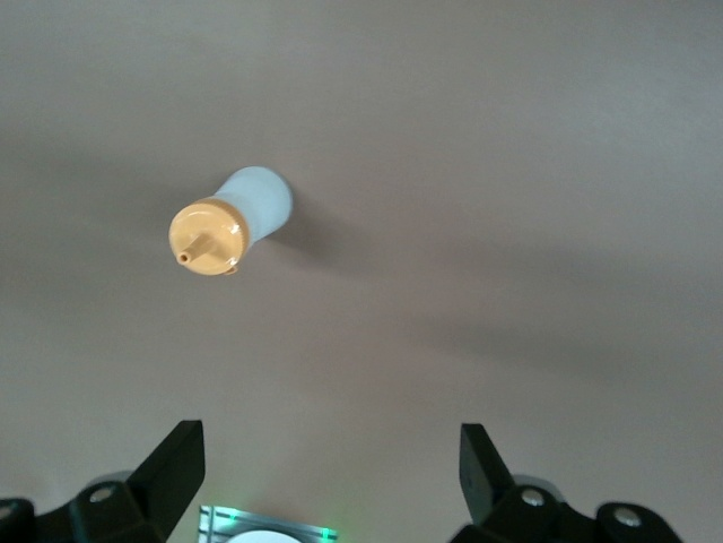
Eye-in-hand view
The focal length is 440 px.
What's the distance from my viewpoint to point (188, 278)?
493 mm
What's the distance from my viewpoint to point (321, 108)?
425 mm
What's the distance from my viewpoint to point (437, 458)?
556 mm
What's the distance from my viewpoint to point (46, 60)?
425 mm
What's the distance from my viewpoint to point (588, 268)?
463 mm
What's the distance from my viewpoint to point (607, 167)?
429 mm
